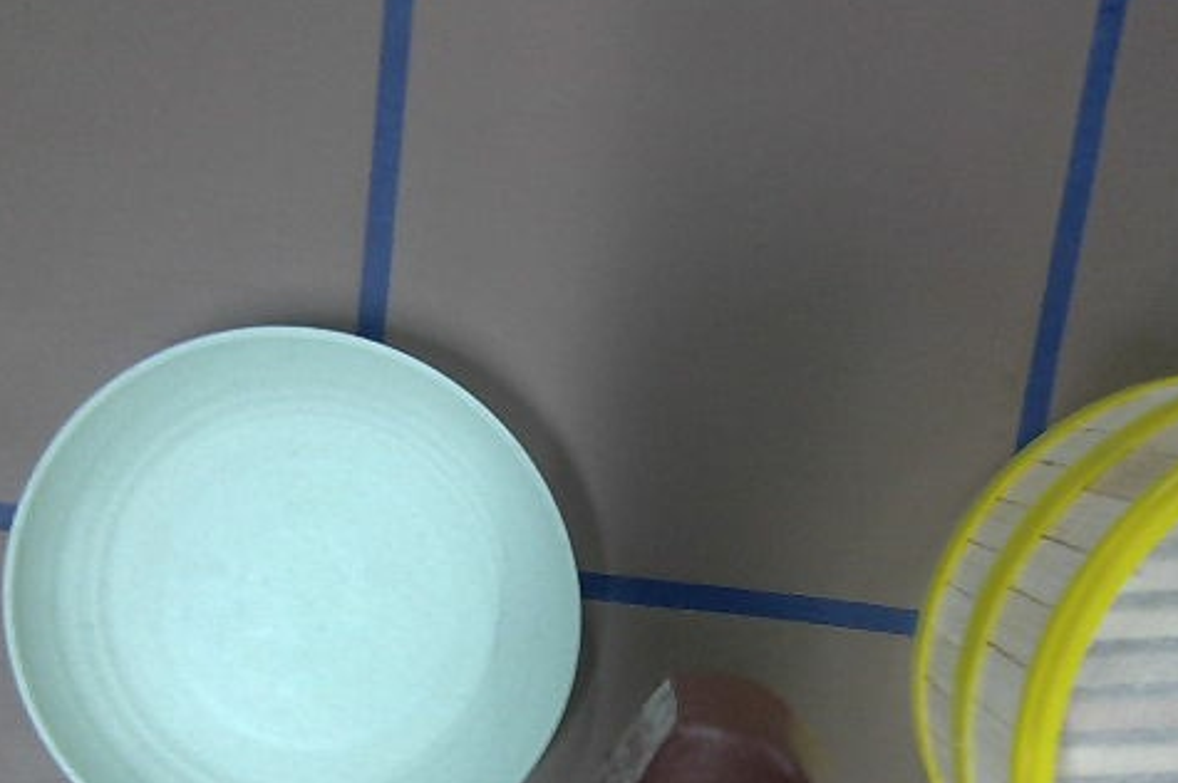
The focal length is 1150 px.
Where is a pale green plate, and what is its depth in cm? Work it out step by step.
Position in the image: (293, 608)
Edge pixels: (6, 605), (579, 605)
Apparent size = 579 - 6 = 573 px
Physical size: about 20.0 cm
Depth = focal length * physical size / apparent size = 1150 * 20.0 / 573 = 40.1 cm
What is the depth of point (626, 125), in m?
0.402
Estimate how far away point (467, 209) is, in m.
0.406
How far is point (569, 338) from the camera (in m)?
0.413
